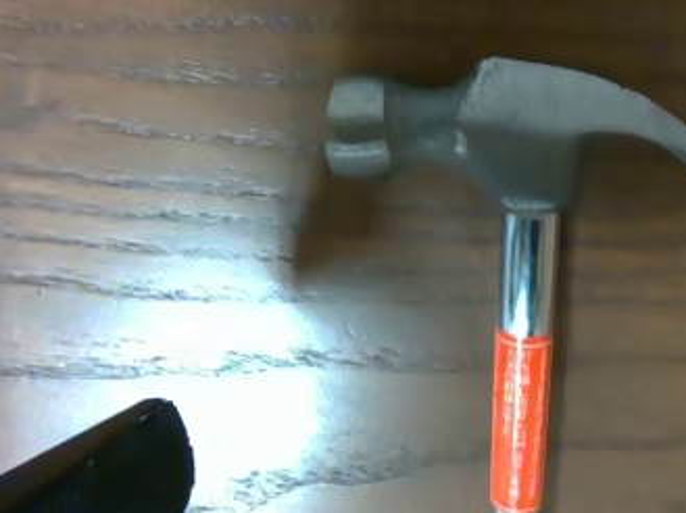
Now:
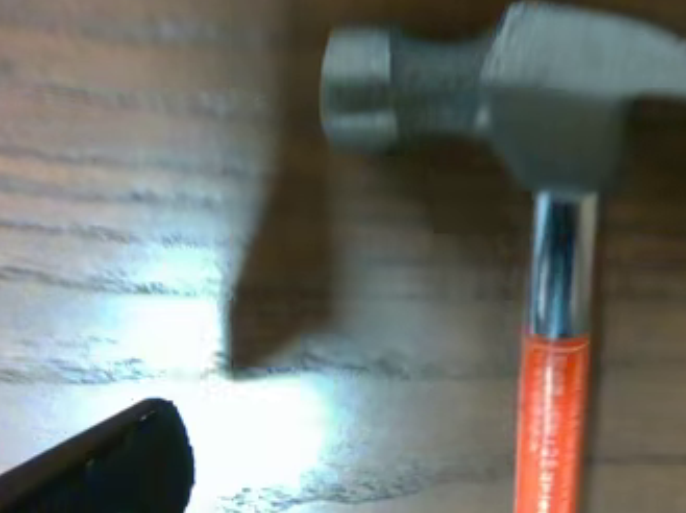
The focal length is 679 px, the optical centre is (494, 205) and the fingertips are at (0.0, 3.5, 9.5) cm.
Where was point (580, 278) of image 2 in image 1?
[544, 284]
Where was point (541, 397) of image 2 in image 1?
[511, 386]
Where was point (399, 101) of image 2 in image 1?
[390, 136]
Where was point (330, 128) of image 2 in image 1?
[332, 157]
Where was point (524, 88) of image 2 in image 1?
[494, 126]
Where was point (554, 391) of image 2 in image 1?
[522, 381]
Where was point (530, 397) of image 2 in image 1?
[503, 386]
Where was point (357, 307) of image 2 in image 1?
[358, 309]
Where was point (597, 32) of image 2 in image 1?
[555, 81]
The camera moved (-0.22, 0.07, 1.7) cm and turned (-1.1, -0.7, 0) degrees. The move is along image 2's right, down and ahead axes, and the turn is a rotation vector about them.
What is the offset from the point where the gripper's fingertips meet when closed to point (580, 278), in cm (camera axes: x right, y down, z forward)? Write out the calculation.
Same point in image 1: (544, 284)
Lens distortion: small
With the camera's turn undone = (544, 284) rotated by (1.1, 0.7, 0) degrees = (552, 271)
Parallax in x = 552 - 580 = -28 px
Pixels from centre = 552 - 494 = 58 px
Depth = (focal length * move right - pixels from centre * move ahead) / parallax = (679 * (-0.22) - 58 * 1.7) / (-28) = (-149.38 - 98.6) / (-28) = -247.98 / (-28) = 8.9 cm
Right of the camera = (x - centre x) * depth / focal length = (580 - 494) * 8.9 / 679 = 1.1 cm
Down from the camera = (y - centre y) * depth / focal length = (278 - 205) * 8.9 / 679 = 1.0 cm
Offset = (right, down, depth) - fingertips = (1.1, 1.0, 8.9) - (0.0, 3.5, 9.5) = (1.1, -2.5, -0.6) cm
Would closing now pinch that exact spot? no
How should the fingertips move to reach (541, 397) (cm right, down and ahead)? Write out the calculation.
Same point in image 1: (511, 386)
Lens distortion: small
With the camera's turn undone = (511, 386) rotated by (1.1, 0.7, 0) degrees = (519, 372)
Parallax in y = 372 - 397 = -25 px
Pixels from centre = 372 - 205 = 167 px
Depth = (focal length * move down - pixels from centre * move ahead) / parallax = (679 * 0.07 - 167 * 1.7) / (-25) = (47.53 - 283.9) / (-25) = -236.37 / (-25) = 9.5 cm
Right of the camera = (x - centre x) * depth / focal length = (541 - 494) * 9.5 / 679 = 0.7 cm
Down from the camera = (y - centre y) * depth / focal length = (397 - 205) * 9.5 / 679 = 2.7 cm
Offset = (right, down, depth) - fingertips = (0.7, 2.7, 9.5) - (0.0, 3.5, 9.5) = (0.7, -0.8, 0.0) cm
Would closing now pinch that exact spot? yes
